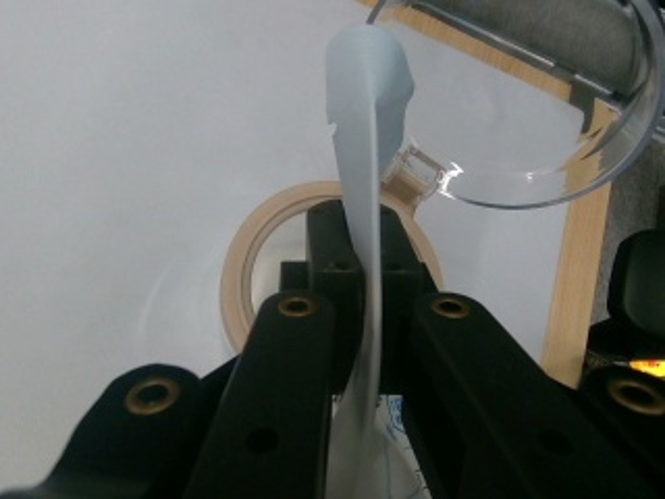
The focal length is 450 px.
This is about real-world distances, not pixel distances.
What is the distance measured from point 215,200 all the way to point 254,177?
1.07 inches

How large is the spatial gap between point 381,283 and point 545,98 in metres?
0.316

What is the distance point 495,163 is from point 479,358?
27.3 cm

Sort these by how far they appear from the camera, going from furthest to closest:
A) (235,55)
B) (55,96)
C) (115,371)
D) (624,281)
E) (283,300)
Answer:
1. (624,281)
2. (235,55)
3. (55,96)
4. (115,371)
5. (283,300)

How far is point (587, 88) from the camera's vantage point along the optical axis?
0.358 metres

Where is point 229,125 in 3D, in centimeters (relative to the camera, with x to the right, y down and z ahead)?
(-6.2, -7.4, 26.8)

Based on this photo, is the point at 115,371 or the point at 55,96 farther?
the point at 55,96

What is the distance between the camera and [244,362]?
65mm

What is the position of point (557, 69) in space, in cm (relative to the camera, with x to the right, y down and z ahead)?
(17.4, -13.9, 35.2)

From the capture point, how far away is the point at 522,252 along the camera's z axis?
0.989 ft

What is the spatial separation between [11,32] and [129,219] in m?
0.132

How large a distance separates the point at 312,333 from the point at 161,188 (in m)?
0.205

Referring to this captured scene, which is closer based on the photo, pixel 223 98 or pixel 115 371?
pixel 115 371

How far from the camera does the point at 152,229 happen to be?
9.51 inches

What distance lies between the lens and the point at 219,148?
0.863ft

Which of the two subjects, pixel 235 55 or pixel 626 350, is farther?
pixel 626 350

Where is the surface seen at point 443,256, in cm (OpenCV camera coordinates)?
(6.9, 0.4, 28.4)

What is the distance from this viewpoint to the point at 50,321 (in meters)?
0.218

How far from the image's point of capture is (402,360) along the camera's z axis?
88 millimetres

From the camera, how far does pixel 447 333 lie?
0.074m

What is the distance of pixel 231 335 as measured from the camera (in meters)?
0.150

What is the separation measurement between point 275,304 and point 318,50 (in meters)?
0.260

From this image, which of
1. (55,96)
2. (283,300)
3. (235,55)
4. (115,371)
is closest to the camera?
(283,300)
